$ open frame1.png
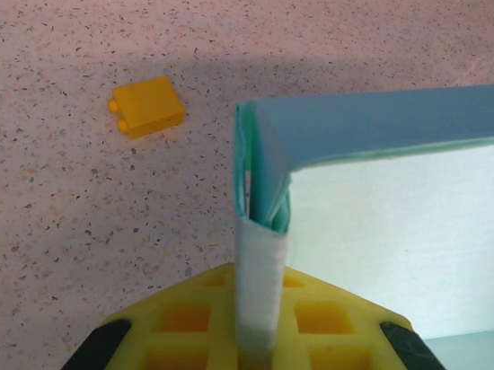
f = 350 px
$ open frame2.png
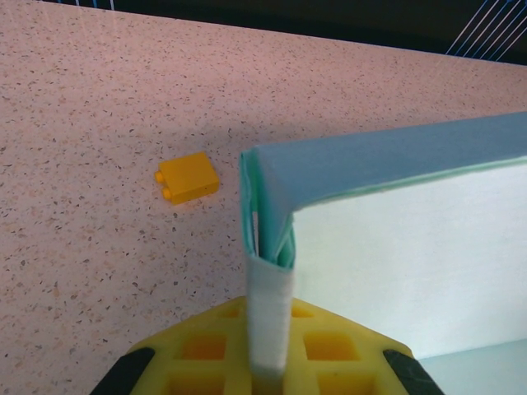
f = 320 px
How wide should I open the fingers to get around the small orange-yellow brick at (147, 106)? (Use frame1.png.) ~4.1 centimeters
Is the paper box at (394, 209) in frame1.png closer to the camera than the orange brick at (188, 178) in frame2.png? yes
